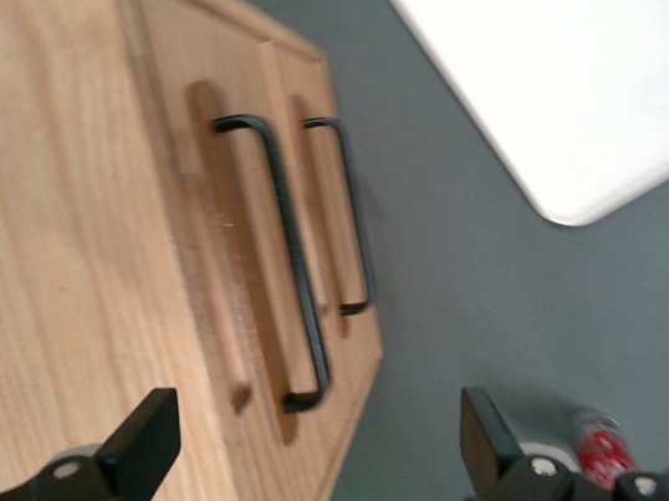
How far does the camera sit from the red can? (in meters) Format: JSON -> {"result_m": 0.459}
